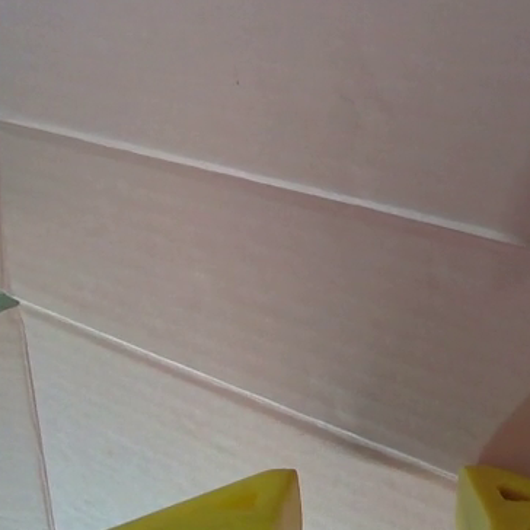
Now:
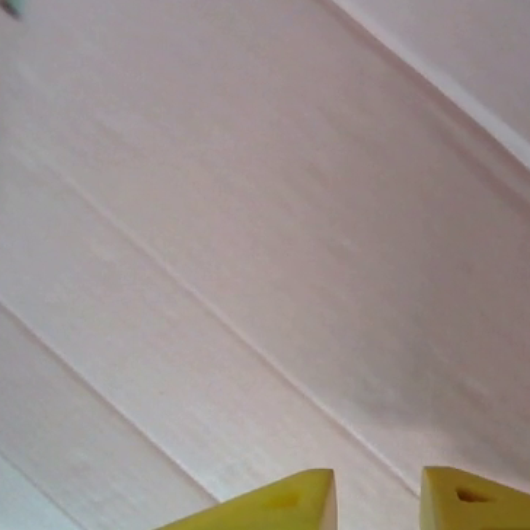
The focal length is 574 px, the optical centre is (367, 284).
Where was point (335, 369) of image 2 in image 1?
[505, 265]
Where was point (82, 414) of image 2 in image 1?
[153, 320]
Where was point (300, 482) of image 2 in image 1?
on the gripper
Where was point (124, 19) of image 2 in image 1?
out of view
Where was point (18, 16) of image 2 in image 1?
out of view
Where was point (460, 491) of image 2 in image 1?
on the gripper
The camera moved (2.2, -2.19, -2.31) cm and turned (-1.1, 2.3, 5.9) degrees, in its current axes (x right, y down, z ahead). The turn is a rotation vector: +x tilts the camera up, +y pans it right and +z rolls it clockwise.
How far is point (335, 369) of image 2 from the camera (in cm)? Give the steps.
In image 1: (505, 265)
Lens distortion: small
Corrected for the turn = (505, 265) rotated by (1.1, -2.3, -5.9) degrees = (478, 241)
Parallax in x = 478 - 335 = 143 px
Pixels from centre = 478 - 367 = 111 px
Depth = (focal length * move right - pixels from centre * move ahead) / parallax = (574 * 2.2 - 111 * (-2.31)) / 143 = (1262.8 - (-256.41)) / 143 = 1519.21 / 143 = 10.6 cm
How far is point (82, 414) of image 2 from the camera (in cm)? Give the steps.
In image 1: (153, 320)
Lens distortion: small
Corrected for the turn = (153, 320) rotated by (1.1, -2.3, -5.9) degrees = (131, 333)
Parallax in y = 333 - 414 = -81 px
Pixels from centre = 333 - 284 = 49 px
Depth = (focal length * move down - pixels from centre * move ahead) / parallax = (574 * (-2.19) - 49 * (-2.31)) / (-81) = (-1257.06 - (-113.19)) / (-81) = -1143.87 / (-81) = 14.1 cm
